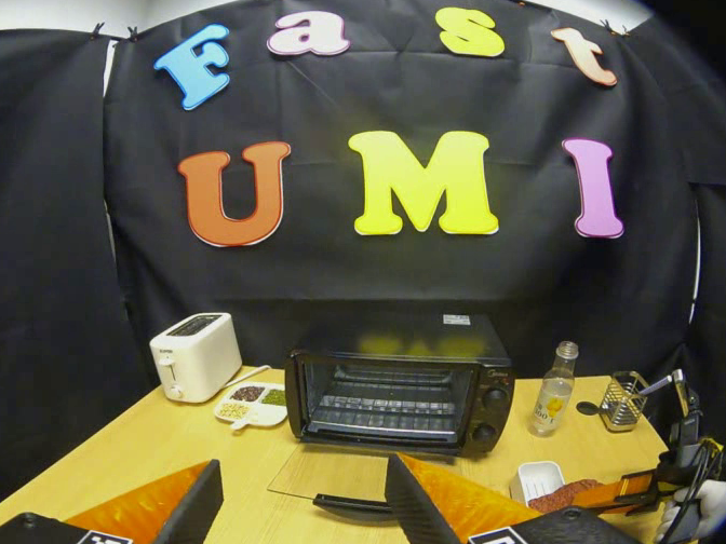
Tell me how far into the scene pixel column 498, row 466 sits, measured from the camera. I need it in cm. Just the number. 41.0
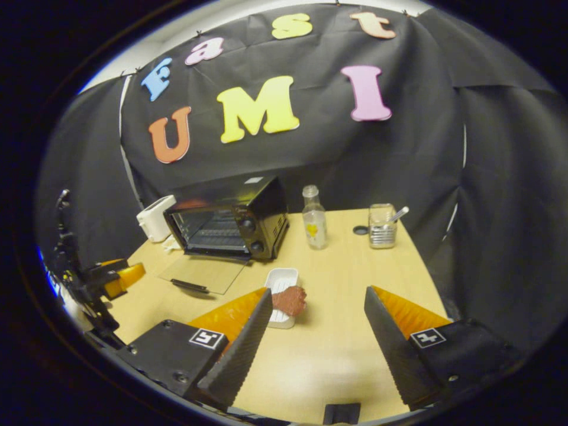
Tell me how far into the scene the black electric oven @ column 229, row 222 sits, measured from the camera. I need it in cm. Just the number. 66.4
